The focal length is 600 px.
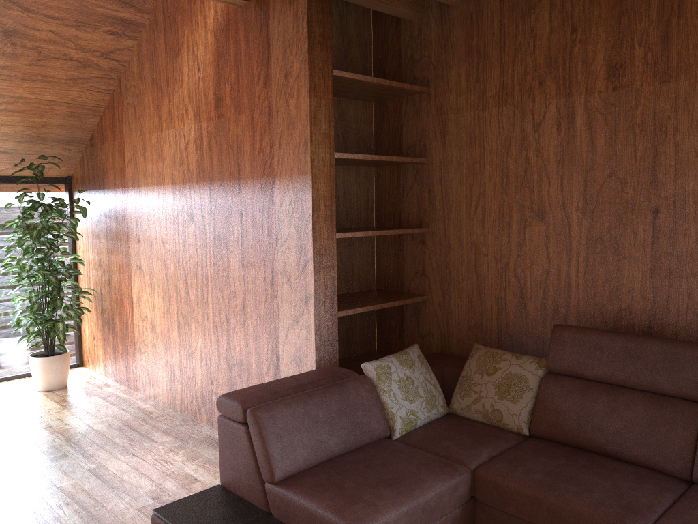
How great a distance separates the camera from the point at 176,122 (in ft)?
11.7

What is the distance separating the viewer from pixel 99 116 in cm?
434

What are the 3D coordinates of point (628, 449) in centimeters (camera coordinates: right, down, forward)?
(101, 69, 226)

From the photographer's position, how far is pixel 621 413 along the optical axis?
2327 millimetres

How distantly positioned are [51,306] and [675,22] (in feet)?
13.5

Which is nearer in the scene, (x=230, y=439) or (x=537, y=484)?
(x=537, y=484)

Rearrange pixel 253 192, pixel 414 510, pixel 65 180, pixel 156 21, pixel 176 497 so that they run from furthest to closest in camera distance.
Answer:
pixel 65 180 → pixel 156 21 → pixel 253 192 → pixel 176 497 → pixel 414 510

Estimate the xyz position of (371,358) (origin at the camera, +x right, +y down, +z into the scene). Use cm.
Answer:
(8, 54, 351)

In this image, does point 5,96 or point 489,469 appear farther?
point 5,96

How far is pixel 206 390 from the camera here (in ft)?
11.7

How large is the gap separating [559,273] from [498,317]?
0.41 meters

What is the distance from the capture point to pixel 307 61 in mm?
2692

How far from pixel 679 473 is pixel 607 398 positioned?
365 mm

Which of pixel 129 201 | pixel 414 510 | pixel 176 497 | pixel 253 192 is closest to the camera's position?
pixel 414 510

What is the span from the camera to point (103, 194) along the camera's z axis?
4.43 metres

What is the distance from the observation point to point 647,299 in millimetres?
2543

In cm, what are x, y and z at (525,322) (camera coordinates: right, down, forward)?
(82, 28, 297)

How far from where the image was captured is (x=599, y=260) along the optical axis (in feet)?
8.78

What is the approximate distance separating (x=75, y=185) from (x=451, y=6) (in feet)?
10.8

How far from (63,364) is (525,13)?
3.80 meters

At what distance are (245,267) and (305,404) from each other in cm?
106

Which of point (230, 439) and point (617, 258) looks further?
point (617, 258)

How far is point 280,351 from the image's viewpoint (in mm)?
3015
